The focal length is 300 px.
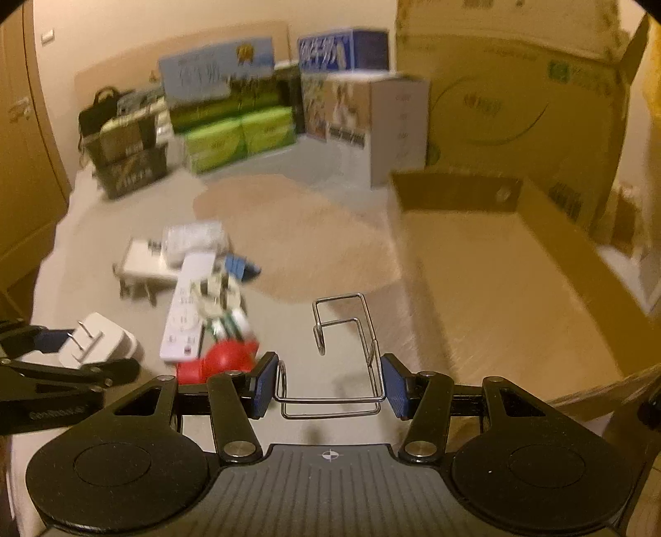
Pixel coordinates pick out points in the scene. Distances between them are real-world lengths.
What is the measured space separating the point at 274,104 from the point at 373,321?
2.109 feet

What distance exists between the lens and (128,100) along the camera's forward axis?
92.2 centimetres

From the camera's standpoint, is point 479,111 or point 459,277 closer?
point 459,277

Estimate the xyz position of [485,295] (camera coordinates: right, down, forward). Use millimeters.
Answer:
(160, 9, 290)

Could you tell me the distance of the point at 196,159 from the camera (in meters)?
0.584

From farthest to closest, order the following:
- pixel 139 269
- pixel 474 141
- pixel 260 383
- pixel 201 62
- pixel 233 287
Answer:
1. pixel 201 62
2. pixel 474 141
3. pixel 139 269
4. pixel 233 287
5. pixel 260 383

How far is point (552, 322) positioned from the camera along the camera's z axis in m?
0.252

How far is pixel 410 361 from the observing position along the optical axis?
24.5cm

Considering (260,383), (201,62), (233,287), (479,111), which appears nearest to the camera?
(260,383)

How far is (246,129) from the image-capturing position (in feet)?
2.006

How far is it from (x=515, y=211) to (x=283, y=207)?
1.179 feet

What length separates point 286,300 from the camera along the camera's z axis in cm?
30.7

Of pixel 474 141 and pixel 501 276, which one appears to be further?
pixel 474 141

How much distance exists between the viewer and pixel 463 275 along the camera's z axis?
31.4 cm

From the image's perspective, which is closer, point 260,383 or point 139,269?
point 260,383

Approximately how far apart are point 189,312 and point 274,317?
8.6cm

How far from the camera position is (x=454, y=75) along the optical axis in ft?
1.226

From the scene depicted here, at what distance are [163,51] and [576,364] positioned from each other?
6.475 ft

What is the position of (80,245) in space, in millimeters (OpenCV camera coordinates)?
(-475, -78, 443)

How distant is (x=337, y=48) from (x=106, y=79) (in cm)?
145.2

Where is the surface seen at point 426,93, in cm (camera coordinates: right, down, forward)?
(16.3, -32.4, 42.8)

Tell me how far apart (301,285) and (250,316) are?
2.48 inches

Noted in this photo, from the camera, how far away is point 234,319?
252 millimetres
